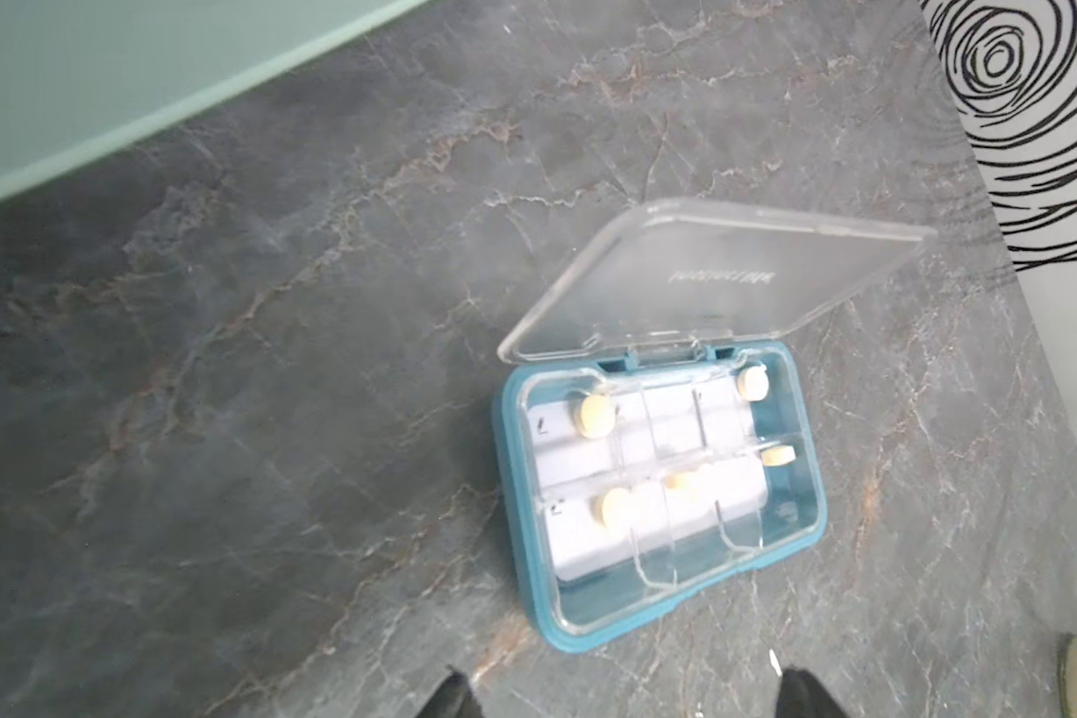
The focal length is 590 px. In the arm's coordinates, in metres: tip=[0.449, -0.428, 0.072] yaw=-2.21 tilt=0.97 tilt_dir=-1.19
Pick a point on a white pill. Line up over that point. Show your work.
White pill: pixel (752, 379)
Going straight down, the gripper lands at: (475, 649)
Offset right in the picture ≈ 0.081 m
Offset up in the picture ≈ 0.072 m
Picture right, in the arm's axes = (cos(yaw), sin(yaw)) = (cos(-2.21), sin(-2.21)) = (-0.597, -0.803)
Picture up, in the arm's axes = (-sin(yaw), cos(yaw)) = (0.803, -0.597)
Move = offset right × picture right + offset up × picture up = 0.081 × (-0.597, -0.803) + 0.072 × (0.803, -0.597) = (0.009, -0.108) m
Target = tip + move = (0.449, -0.428) + (0.009, -0.108) = (0.458, -0.536) m
Distance to move = √(0.009² + (-0.108)²) = 0.108 m
Lined up before the move (within 0.02 m)? 0.108 ≥ 0.02, so no
